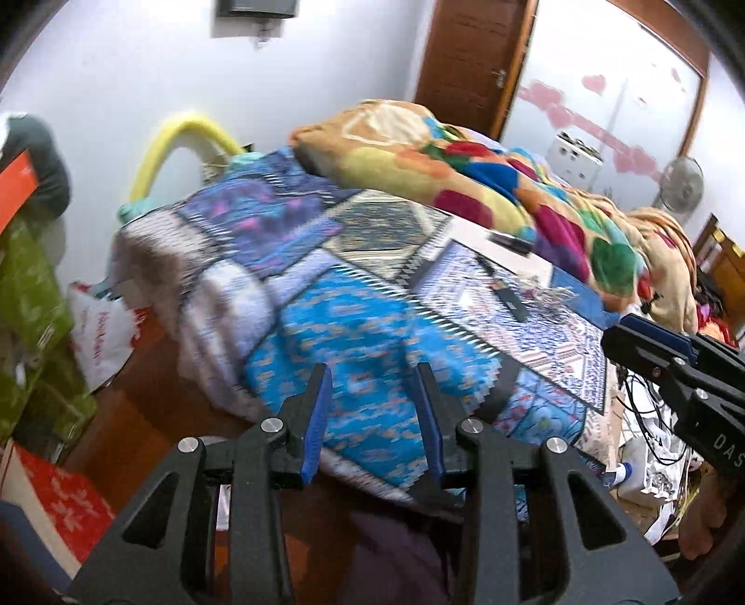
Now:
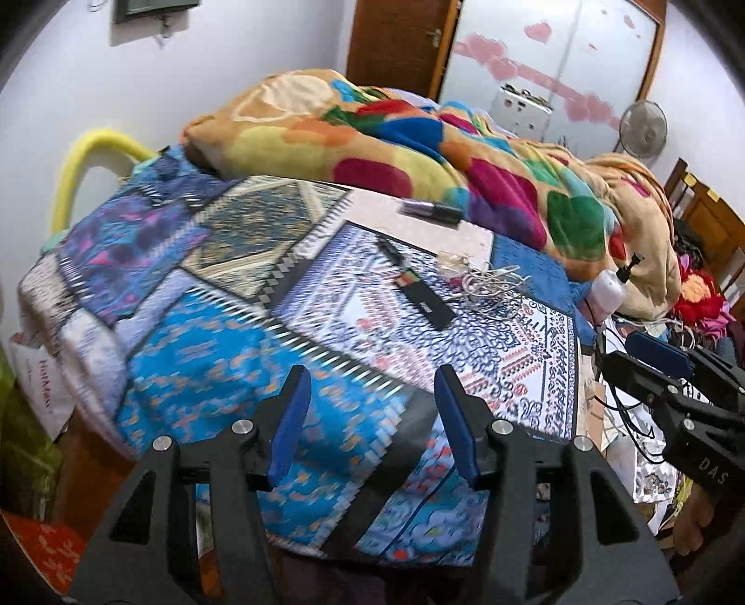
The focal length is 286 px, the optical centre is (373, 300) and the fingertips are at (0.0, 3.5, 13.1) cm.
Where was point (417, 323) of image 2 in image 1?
[505, 314]
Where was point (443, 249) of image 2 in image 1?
[520, 270]
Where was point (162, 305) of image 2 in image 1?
[312, 272]
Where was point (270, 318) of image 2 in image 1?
[410, 294]
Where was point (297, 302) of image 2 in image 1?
[426, 288]
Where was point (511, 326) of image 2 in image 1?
[563, 329]
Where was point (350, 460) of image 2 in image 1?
[464, 398]
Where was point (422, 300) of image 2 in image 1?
[509, 301]
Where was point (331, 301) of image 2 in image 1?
[449, 291]
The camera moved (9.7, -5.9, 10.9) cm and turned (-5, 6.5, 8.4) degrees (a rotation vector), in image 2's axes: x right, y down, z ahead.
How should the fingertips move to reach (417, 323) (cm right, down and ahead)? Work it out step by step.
Match in image 1: (505, 314)
Lens distortion: too large to triangulate
Depth ≈ 27.6 cm
Right of the camera = (x - centre x) × depth / focal length = (417 - 373) × 27.6 / 286 = 4.2 cm
Down from the camera = (y - centre y) × depth / focal length = (323 - 300) × 27.6 / 286 = 2.2 cm
Offset = (right, down, depth) - fingertips = (4.2, 2.2, 27.6) - (0.0, 3.5, 13.1) = (4.2, -1.3, 14.5) cm
Is that point where the fingertips would close? no
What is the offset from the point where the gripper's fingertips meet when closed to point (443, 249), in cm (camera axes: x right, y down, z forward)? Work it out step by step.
Match in image 1: (520, 270)
Lens distortion: too large to triangulate
Depth ≈ 35.1 cm
Right of the camera ≈ 9.0 cm
Down from the camera ≈ -6.5 cm
Offset = (right, down, depth) - fingertips = (9.0, -6.5, 35.1) - (0.0, 3.5, 13.1) = (9.0, -10.0, 22.0) cm
Is that point where the fingertips would close? no
